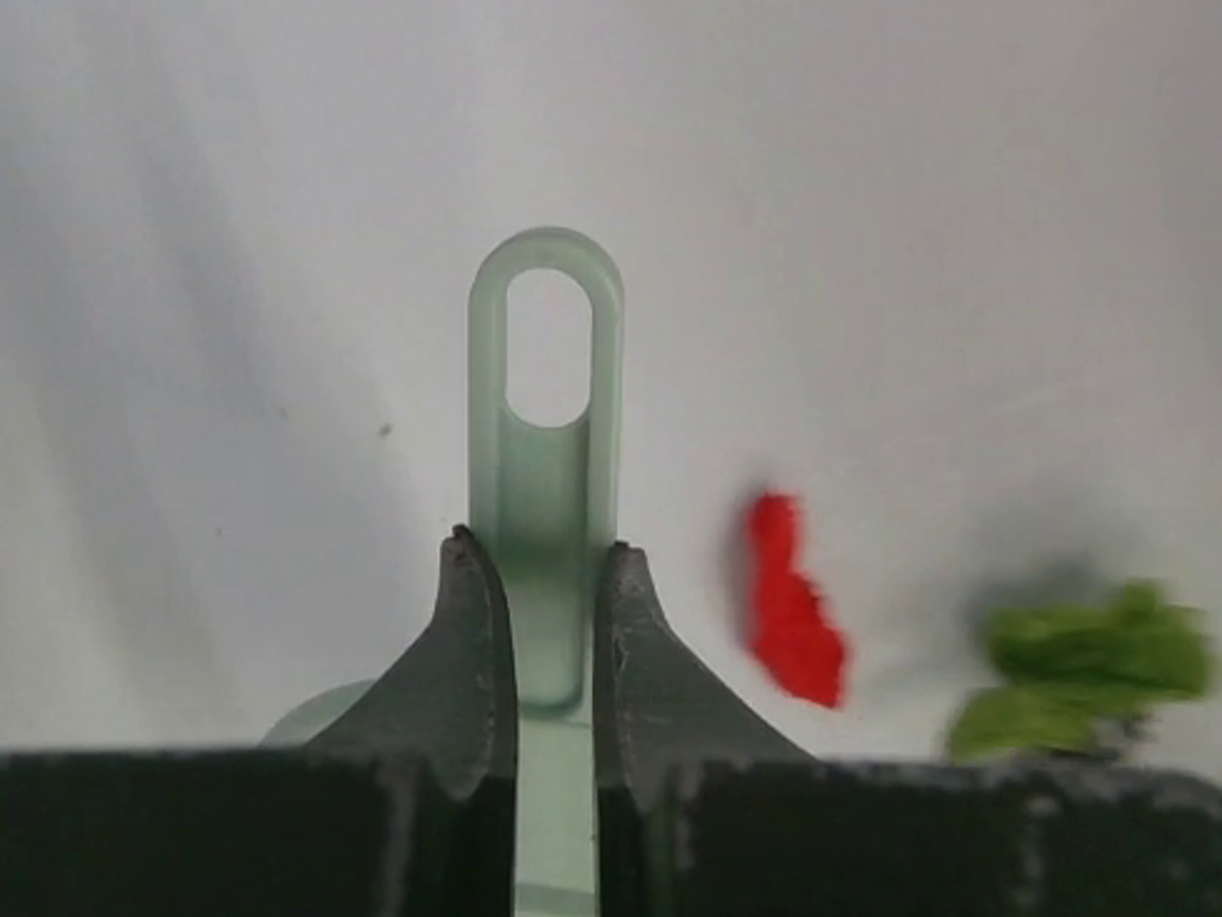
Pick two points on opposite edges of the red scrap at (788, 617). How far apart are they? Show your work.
Actual span ≈ 7.7 cm
Edge pixels: (749, 510), (819, 703)
Span in the image = √((819 - 749)² + (703 - 510)²) = 205 px
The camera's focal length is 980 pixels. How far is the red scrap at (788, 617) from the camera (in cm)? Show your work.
Depth = focal length × actual span / span in the image = 980 × 7.7 / 205 = 36.8 cm
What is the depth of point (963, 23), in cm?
32.8
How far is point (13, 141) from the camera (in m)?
0.320
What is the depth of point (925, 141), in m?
0.332
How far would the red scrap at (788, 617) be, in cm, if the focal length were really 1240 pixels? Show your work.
Depth = focal length × actual span / span in the image = 1240 × 7.7 / 205 = 46.6 cm
